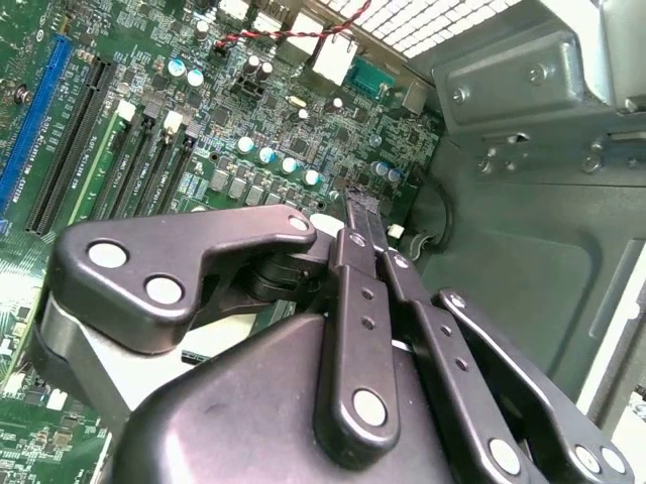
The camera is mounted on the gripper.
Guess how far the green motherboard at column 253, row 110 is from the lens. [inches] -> 8.6 inches
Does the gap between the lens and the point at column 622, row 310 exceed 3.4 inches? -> yes
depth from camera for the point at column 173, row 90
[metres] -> 0.204 metres
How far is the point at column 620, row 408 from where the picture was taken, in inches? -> 4.7 inches
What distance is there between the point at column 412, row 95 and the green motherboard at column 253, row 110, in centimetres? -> 8.8 centimetres
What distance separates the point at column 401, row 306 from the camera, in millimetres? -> 109 millimetres
